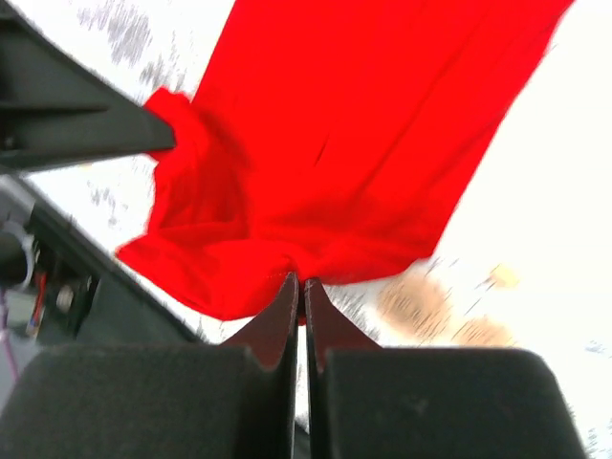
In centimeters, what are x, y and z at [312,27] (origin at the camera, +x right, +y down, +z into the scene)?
(0.4, -13.2, 23.8)

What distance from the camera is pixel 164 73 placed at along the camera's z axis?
29.8 centimetres

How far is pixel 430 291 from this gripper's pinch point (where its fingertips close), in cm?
9.6

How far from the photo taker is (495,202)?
197mm

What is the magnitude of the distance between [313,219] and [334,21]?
12.3 centimetres

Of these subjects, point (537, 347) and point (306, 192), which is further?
point (306, 192)

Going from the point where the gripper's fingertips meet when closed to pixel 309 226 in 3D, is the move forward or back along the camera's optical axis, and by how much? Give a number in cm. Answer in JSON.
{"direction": "forward", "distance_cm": 8.7}

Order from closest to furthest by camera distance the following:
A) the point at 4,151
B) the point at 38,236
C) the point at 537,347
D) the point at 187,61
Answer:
1. the point at 4,151
2. the point at 537,347
3. the point at 187,61
4. the point at 38,236

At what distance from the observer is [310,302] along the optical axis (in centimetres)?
11.0

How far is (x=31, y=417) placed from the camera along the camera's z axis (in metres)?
0.03

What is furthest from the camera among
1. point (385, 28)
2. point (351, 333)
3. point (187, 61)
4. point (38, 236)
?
point (38, 236)

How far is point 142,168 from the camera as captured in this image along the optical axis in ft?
1.02

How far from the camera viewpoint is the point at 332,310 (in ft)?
0.34

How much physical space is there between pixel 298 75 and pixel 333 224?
0.330ft

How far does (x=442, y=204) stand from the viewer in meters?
0.20

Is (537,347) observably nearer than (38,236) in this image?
Yes

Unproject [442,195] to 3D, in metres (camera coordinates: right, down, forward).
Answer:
(0.074, -0.021, 0.204)

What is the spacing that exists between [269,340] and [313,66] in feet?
0.67

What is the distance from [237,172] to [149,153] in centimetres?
6.6

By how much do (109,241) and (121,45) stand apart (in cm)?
17.0

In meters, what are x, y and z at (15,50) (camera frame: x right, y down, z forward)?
(-0.132, -0.083, 0.168)

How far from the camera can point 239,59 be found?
26.4 cm

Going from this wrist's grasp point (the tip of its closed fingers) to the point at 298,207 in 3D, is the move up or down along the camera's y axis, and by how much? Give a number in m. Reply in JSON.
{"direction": "up", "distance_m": 0.035}

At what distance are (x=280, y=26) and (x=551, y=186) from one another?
7.50 inches

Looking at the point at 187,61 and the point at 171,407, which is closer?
the point at 171,407

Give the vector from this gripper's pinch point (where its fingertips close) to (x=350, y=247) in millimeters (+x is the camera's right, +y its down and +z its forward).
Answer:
(27, -11, 73)

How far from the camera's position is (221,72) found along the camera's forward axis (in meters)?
0.27
